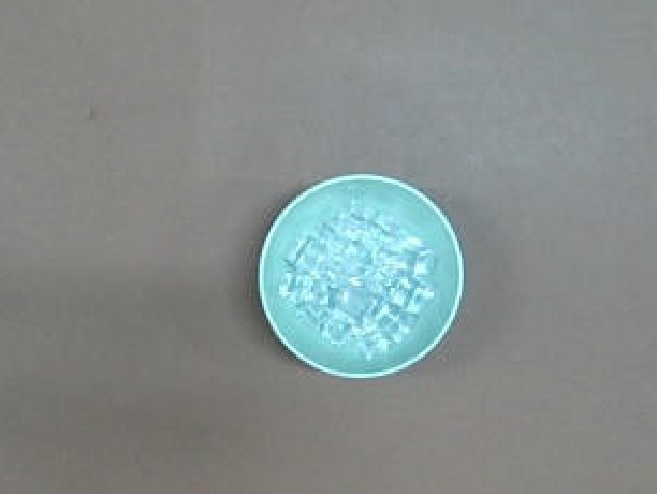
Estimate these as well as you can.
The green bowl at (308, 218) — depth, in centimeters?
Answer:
Its depth is about 57 cm.
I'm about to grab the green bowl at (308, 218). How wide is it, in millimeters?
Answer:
Best guess: 138 mm.
